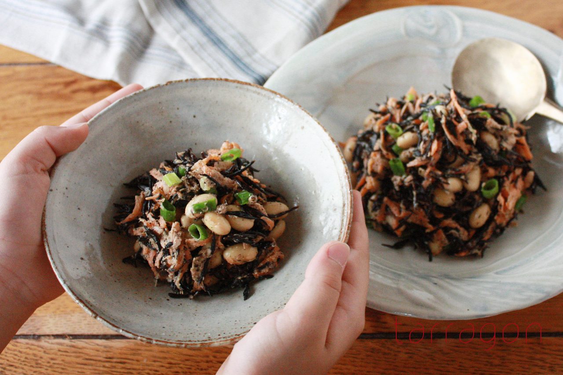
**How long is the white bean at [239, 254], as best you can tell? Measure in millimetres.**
18mm

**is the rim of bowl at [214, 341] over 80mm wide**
yes

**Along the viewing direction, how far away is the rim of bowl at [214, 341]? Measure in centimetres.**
25.3cm

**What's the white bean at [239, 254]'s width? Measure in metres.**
0.010m

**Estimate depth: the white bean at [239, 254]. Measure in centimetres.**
28.8cm

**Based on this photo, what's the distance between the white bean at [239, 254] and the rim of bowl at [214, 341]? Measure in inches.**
2.0in

